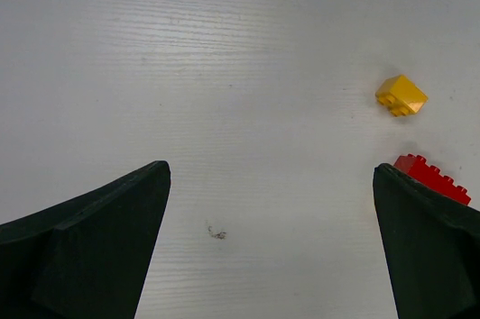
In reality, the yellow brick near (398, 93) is 0.038 m wide.
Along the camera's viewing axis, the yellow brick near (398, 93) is 0.295 m out.
